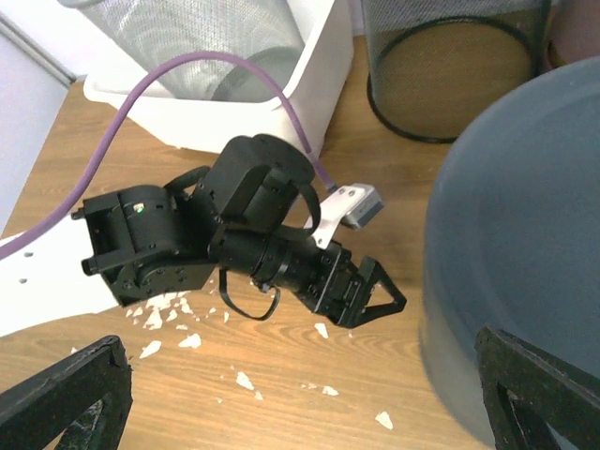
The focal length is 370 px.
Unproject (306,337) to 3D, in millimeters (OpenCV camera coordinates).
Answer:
(6, 138, 454)

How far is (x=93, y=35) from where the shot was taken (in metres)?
0.752

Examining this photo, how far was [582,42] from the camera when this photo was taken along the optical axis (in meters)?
0.407

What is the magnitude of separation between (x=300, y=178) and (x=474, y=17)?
48.8 centimetres

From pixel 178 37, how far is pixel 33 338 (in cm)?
52.8

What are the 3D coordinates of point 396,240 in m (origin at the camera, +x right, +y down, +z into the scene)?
(0.120, 0.018, 0.467)

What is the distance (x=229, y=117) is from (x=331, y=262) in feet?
0.754

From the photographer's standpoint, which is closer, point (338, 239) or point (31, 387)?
point (31, 387)

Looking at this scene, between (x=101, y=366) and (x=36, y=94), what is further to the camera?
(x=36, y=94)

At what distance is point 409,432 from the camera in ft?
1.253

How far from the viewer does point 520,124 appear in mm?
172

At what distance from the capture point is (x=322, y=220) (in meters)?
0.345

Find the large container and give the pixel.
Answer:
(525, 244)

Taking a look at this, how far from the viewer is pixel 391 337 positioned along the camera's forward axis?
1.391ft

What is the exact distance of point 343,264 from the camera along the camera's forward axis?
327mm

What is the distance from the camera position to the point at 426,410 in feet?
1.263

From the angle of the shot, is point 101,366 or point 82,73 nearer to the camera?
point 101,366

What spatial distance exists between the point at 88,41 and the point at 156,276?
76.1 centimetres
